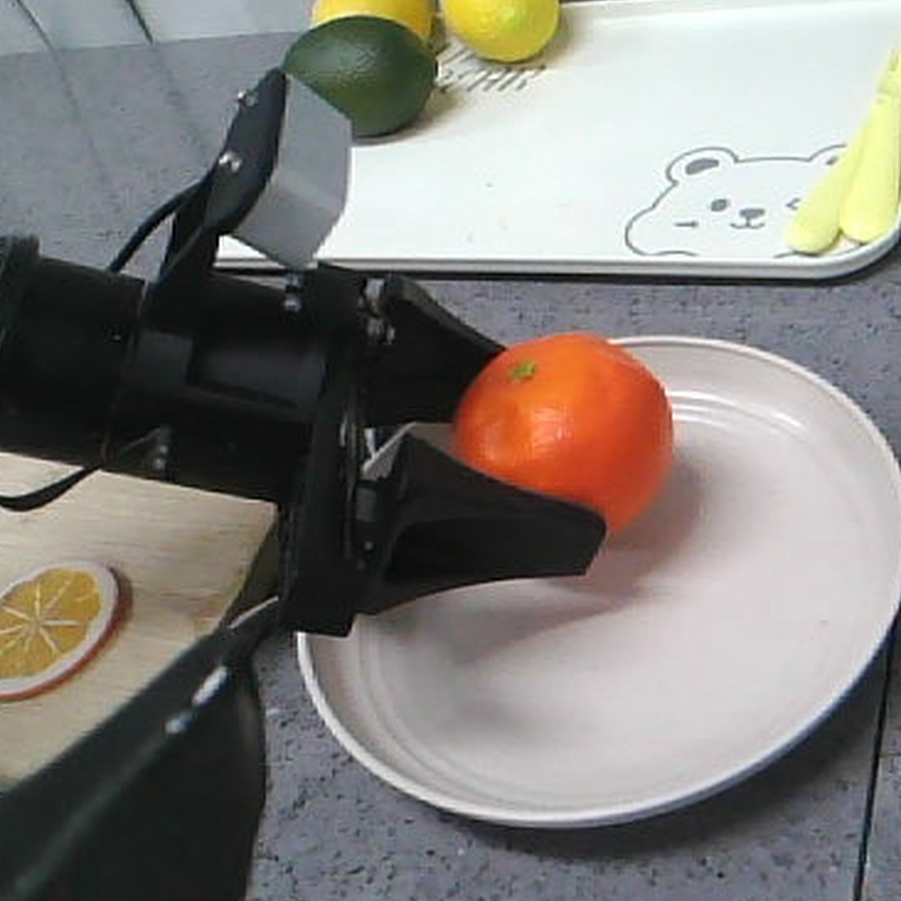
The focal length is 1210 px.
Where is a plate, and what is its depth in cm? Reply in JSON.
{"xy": [791, 628], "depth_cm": 36.5}
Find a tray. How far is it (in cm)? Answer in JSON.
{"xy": [619, 146], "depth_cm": 62.1}
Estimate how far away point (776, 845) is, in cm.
32.1
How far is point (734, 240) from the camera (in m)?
0.53
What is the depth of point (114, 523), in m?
0.46
